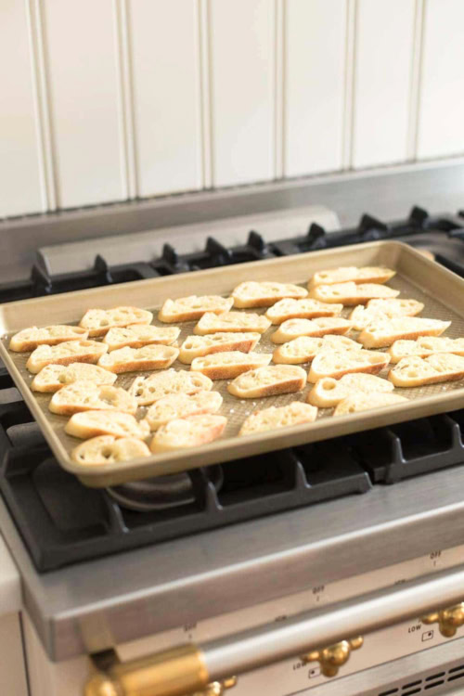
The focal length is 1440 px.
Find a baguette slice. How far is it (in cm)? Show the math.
Position in the image: (400, 330)
Edge pixels: (358, 337), (450, 322)
Size in the image = √((450 - 358)² + (337 - 322)²) = 93 px
Actual size ≈ 9.3 cm
Depth = focal length · actual size / size in the image = 1440 · 9.3 / 93 = 144.0 cm
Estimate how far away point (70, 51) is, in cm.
165.7
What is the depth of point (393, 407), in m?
1.239
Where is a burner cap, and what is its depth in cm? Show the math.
Position in the image: (161, 491)
Edge pixels: (114, 499), (223, 480)
Size in the image = √((223 - 114)² + (499 - 480)²) = 111 px
Actual size ≈ 9.6 cm
Depth = focal length · actual size / size in the image = 1440 · 9.6 / 111 = 124.5 cm
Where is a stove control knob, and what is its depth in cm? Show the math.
Position in the image: (333, 655)
Edge pixels: (305, 663), (363, 642)
Size in the image = √((363 - 305)² + (663 - 642)²) = 62 px
Actual size ≈ 5.2 cm
Depth = focal length · actual size / size in the image = 1440 · 5.2 / 62 = 120.8 cm
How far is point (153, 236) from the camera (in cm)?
171.4
